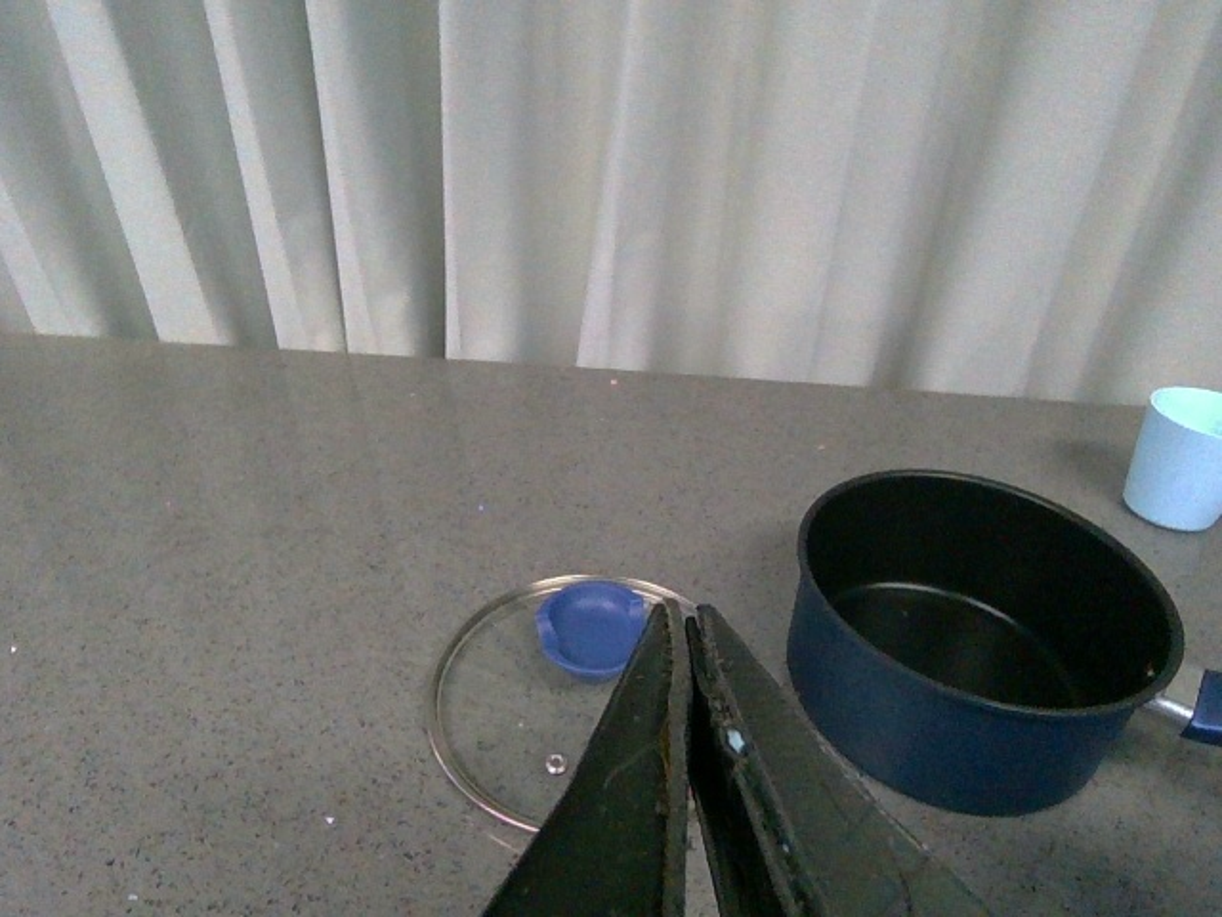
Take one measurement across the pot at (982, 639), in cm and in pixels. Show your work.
Actual span ~ 17.0 cm
Opposite edges: (992, 815), (1025, 491)
Span in the image = sqrt((1025 - 992)**2 + (815 - 491)**2) = 326 px
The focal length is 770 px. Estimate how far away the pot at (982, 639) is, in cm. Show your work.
Distance from the camera = focal length * actual span / span in the image = 770 * 17.0 / 326 = 40.2 cm
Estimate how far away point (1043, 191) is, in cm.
60.0
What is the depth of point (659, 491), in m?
0.56
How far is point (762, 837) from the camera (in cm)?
6.5
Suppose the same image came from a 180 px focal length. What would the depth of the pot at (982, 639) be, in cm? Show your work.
Distance from the camera = focal length * actual span / span in the image = 180 * 17.0 / 326 = 9.4 cm
